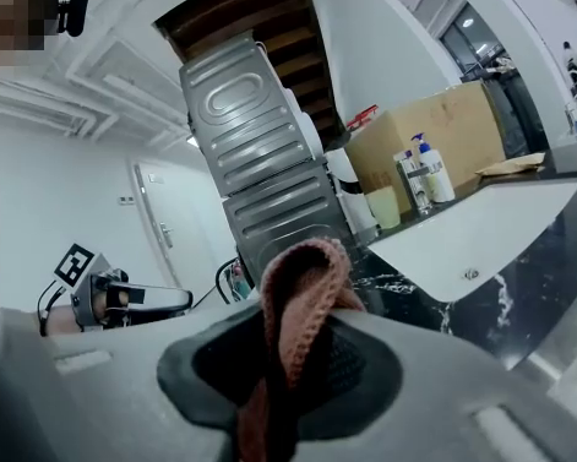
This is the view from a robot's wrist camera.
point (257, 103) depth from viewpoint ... 0.745 metres.
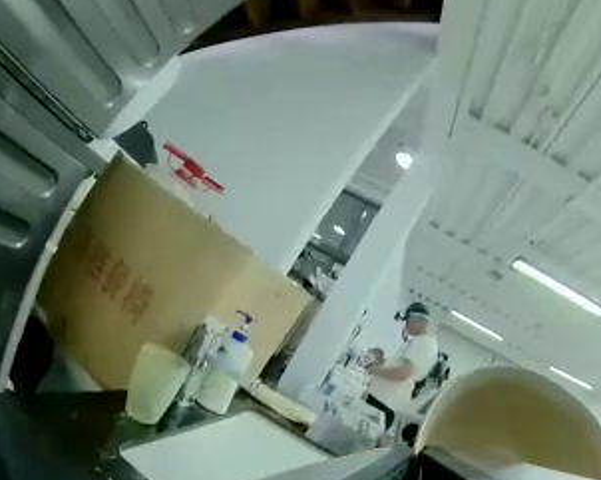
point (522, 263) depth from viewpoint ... 2.457 metres.
